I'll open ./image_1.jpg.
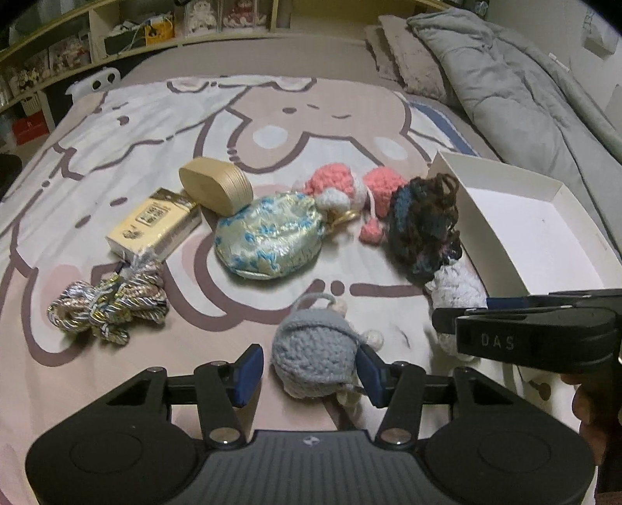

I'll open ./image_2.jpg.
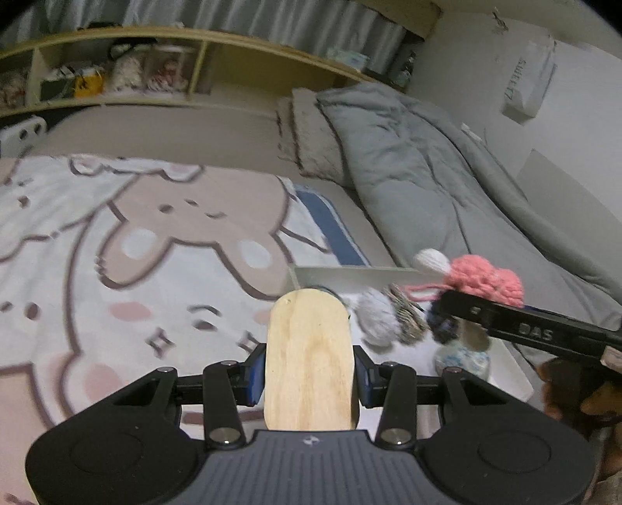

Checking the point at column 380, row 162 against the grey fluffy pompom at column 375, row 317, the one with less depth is the grey fluffy pompom at column 375, row 317.
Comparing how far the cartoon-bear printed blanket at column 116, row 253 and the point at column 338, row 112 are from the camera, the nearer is the cartoon-bear printed blanket at column 116, row 253.
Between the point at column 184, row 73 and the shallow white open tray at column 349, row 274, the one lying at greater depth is the point at column 184, row 73.
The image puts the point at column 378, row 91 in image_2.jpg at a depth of 0.737 m.
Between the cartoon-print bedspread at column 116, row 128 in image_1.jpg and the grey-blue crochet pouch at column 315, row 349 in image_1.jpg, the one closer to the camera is the grey-blue crochet pouch.
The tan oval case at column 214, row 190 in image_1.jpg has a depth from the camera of 0.222 m.
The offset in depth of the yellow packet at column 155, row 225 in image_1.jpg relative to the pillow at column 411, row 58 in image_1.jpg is -0.386 m.
